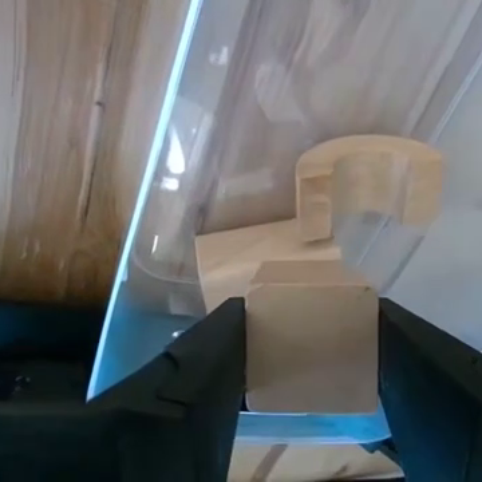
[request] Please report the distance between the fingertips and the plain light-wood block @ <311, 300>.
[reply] Approximately 0.6 inches.
